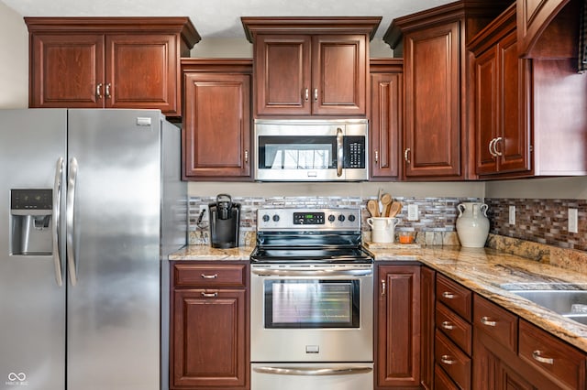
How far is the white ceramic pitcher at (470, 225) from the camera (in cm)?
276.2
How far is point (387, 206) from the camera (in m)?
2.90
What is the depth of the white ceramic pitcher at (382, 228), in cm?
281.4
